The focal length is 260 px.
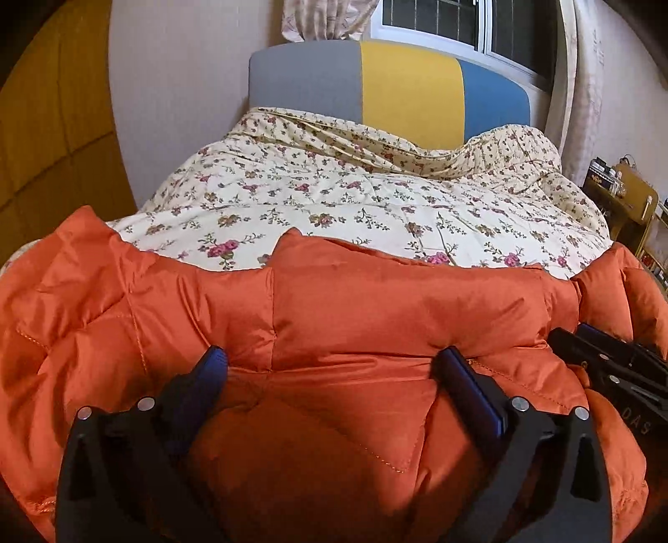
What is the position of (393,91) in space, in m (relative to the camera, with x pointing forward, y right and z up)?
(0.680, 0.199, 0.633)

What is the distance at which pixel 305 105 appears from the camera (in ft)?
2.317

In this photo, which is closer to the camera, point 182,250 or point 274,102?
point 182,250

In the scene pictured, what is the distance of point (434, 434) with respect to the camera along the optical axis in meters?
0.076

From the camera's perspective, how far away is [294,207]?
29.6 cm

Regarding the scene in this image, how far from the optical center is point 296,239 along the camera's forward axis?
0.486ft

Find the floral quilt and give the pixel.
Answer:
[334, 201]

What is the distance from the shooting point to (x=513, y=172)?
759 mm

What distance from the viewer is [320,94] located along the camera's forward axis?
68.8 cm

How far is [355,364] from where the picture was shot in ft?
0.324

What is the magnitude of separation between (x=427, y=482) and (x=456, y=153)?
34.85 inches

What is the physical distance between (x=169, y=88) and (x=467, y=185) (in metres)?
1.394

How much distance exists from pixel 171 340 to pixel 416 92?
957 mm

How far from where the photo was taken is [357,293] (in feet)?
0.347

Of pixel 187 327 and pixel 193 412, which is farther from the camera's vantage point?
pixel 187 327

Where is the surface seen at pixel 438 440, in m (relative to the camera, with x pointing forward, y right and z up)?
(0.073, 0.037, -0.057)

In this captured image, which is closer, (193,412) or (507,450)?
(507,450)

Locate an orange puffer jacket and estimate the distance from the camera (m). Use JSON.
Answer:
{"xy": [342, 309], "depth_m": 0.103}

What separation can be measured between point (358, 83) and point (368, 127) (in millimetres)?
175
